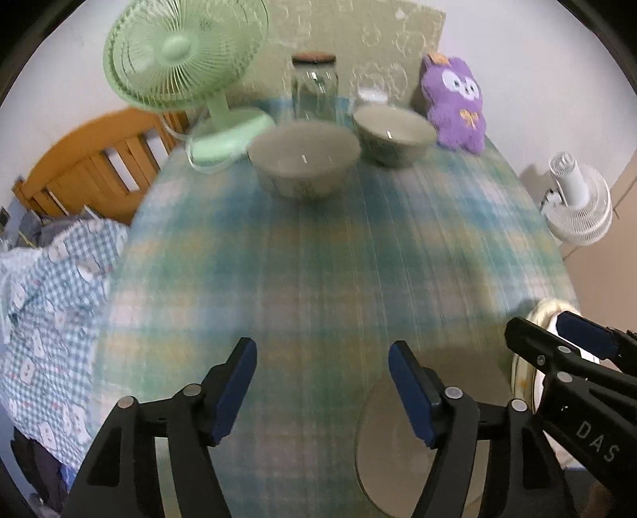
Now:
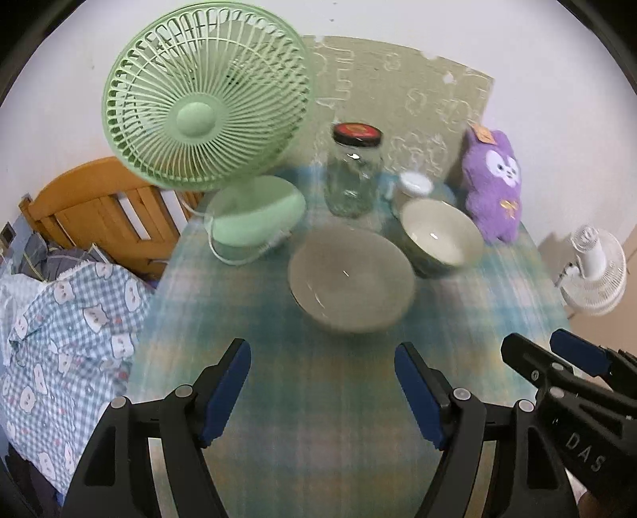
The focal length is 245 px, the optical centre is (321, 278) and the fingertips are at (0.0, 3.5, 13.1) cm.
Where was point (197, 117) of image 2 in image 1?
[177, 45]
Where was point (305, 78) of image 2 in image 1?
[262, 8]
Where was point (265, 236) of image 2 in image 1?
[237, 148]
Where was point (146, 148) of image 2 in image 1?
[137, 78]
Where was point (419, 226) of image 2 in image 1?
[373, 123]
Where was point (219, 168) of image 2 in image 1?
[195, 84]
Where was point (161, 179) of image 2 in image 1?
[149, 102]
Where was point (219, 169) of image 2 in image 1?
[194, 85]
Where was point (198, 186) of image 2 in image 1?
[179, 105]
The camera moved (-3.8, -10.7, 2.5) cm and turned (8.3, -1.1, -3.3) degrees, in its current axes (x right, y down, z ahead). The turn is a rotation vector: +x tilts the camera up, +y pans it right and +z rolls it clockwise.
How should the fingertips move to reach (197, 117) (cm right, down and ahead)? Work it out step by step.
In image 1: (177, 45)
Lens distortion: too large to triangulate
Depth by eye ≈ 15.1 cm
Right of the camera ≈ -10.3 cm
Down from the camera ≈ -13.3 cm
From the fingertips = (right, down, depth) - fingertips = (-10.3, -13.3, 15.1) - (0.0, 3.5, 13.1) = (-10.3, -16.8, 2.0) cm
Would closing now pinch that exact spot? no
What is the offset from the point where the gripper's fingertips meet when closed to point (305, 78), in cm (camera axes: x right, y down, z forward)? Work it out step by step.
In image 1: (262, 8)
Lens distortion: too large to triangulate
Depth by eye ≈ 16.6 cm
Right of the camera ≈ -1.5 cm
Down from the camera ≈ -18.0 cm
From the fingertips = (right, down, depth) - fingertips = (-1.5, -18.0, 16.6) - (0.0, 3.5, 13.1) = (-1.5, -21.5, 3.5) cm
Would closing now pinch that exact spot? no
